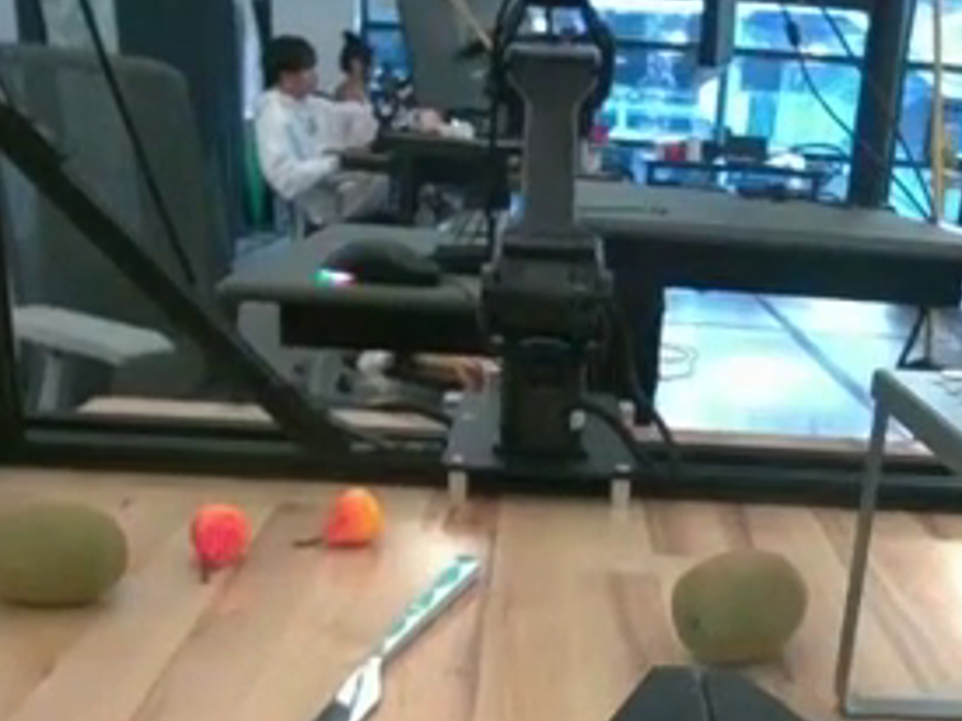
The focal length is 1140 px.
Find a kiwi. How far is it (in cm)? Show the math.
Position in the image: (743, 596)
Edges: (673, 607), (806, 607)
Apparent size = 806 - 673 = 133 px
Physical size ≈ 6.4 cm
Distance = focal length * physical size / apparent size = 1140 * 6.4 / 133 = 54.9 cm
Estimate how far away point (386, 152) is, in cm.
344.8
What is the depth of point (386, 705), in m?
0.486
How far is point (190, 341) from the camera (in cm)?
72.3
